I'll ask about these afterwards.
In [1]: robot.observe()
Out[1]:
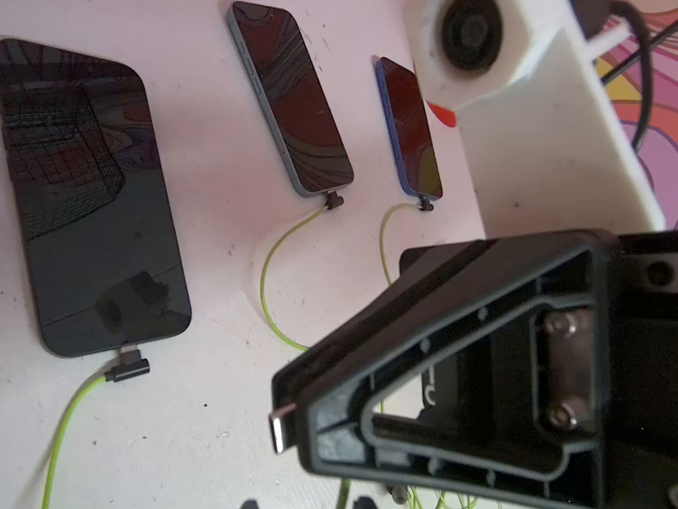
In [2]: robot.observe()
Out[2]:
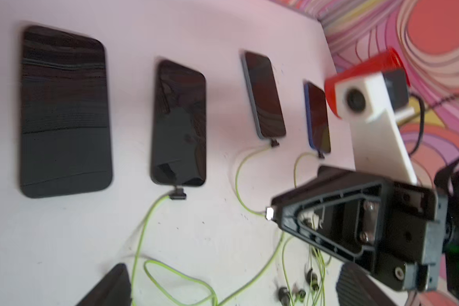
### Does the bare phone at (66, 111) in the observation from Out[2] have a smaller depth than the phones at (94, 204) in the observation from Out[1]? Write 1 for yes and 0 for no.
0

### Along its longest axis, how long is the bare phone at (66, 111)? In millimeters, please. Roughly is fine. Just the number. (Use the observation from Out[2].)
149

